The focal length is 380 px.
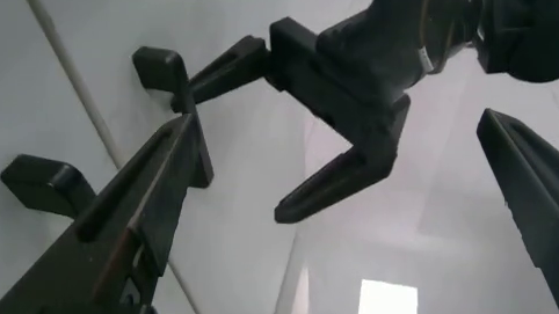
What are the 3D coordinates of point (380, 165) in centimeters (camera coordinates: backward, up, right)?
(-21.1, -0.5, 5.8)

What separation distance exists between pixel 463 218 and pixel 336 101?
0.74 metres

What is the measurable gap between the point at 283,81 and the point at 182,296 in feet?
0.65

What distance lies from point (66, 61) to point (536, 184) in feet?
0.59

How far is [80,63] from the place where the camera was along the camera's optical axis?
0.579 ft

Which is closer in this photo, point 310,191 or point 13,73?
point 13,73

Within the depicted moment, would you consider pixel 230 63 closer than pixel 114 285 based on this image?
No

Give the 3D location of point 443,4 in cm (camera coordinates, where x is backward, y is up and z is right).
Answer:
(-19.3, 8.3, 8.9)

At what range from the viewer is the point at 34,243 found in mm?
170

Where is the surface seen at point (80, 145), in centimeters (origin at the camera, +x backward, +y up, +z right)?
(-18.7, 0.6, -9.4)

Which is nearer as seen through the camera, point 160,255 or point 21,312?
point 21,312

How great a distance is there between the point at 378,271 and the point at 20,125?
0.74 metres

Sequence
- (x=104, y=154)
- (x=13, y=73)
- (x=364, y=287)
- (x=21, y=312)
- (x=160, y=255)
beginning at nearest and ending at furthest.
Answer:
1. (x=21, y=312)
2. (x=160, y=255)
3. (x=13, y=73)
4. (x=104, y=154)
5. (x=364, y=287)

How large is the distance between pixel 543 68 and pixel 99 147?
0.27 meters

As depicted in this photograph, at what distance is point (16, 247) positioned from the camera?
0.532 feet

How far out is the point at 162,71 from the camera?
0.20 metres

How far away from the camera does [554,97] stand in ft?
3.46

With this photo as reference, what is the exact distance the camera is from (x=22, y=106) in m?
0.15

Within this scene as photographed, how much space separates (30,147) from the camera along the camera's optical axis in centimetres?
16.1

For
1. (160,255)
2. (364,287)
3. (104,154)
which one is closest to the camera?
(160,255)

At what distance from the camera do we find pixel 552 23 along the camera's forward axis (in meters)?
0.22

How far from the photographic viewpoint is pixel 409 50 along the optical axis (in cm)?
20.1
